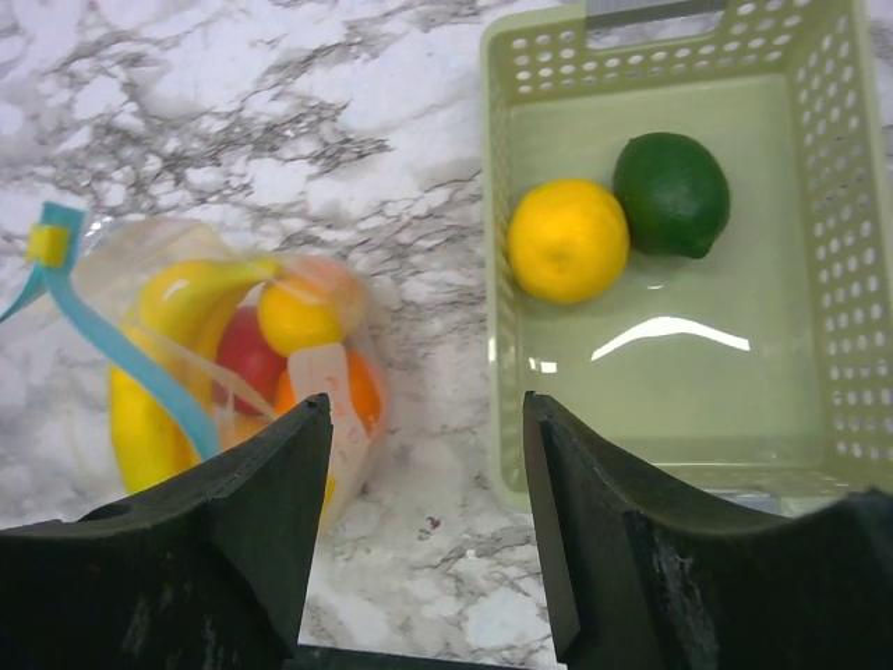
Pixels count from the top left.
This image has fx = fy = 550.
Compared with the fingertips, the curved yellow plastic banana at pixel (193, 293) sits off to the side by 13.7 cm to the left.
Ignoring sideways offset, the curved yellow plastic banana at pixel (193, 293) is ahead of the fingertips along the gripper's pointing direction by 13.4 cm.
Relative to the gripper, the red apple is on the left.
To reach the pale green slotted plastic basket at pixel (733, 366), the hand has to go right.
